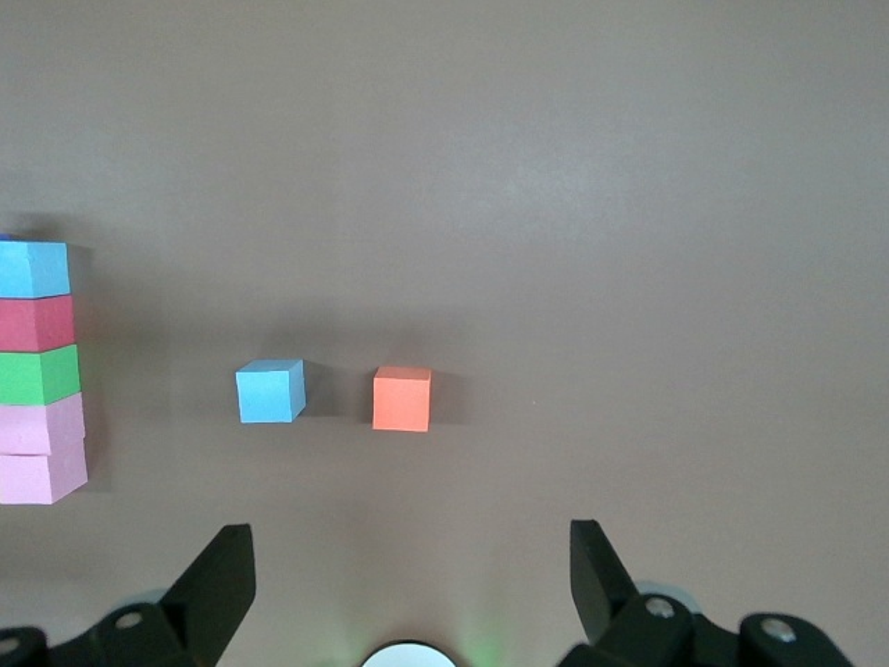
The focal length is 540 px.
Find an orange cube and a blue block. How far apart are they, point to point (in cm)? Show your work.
Orange cube: at (399, 388), depth ≈ 59.4 cm
Blue block: at (270, 382), depth ≈ 58.9 cm
Gap across the image ≈ 14.2 cm
Depth gap = 59.4 − 58.9 = 0.5 cm
Distance = √(gap across the image² + depth gap²) = √(14.2² + 0.5²) = 14.2 cm
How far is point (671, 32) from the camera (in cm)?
58.2
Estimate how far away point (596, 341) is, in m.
0.64
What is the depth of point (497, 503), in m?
0.68
